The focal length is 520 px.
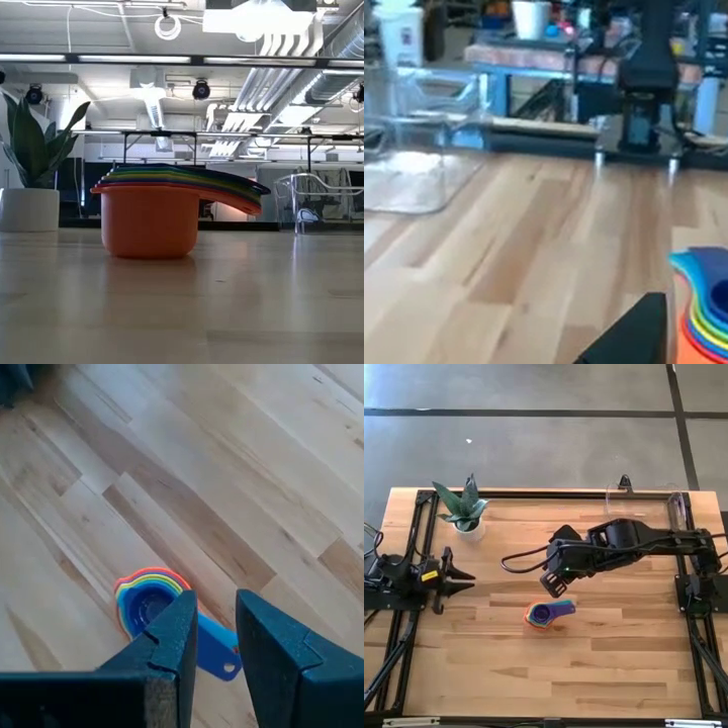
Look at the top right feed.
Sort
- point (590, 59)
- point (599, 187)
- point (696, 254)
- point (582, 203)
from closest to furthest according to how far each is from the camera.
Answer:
point (696, 254) < point (582, 203) < point (599, 187) < point (590, 59)

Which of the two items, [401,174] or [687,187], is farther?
[687,187]

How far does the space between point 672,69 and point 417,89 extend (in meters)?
0.325

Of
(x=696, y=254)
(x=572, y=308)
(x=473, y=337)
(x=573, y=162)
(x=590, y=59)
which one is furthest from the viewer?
(x=590, y=59)

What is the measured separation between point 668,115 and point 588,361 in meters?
0.710

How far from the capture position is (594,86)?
182.6 cm

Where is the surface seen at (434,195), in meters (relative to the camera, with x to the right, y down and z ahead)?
(-0.117, 0.017, 0.610)

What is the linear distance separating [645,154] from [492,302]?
0.389 metres

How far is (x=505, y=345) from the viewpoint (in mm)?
379

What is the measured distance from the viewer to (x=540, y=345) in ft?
1.239

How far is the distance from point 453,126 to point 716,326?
381 millimetres

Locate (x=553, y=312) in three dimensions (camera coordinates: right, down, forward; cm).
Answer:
(0.6, 10.4, 41.6)

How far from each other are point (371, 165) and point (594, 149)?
12.18 inches

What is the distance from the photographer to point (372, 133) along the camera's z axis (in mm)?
566

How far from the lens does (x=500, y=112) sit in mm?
1917

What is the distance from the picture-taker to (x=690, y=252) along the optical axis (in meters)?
0.371

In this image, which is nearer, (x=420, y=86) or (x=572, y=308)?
(x=572, y=308)

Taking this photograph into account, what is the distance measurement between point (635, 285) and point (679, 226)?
0.463 ft

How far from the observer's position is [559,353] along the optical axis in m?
0.369

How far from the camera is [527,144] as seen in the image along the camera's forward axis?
0.790 metres

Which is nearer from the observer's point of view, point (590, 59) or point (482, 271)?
point (482, 271)

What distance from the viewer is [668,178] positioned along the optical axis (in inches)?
27.79

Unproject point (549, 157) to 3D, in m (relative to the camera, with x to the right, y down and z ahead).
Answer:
(0.010, -0.035, 0.781)
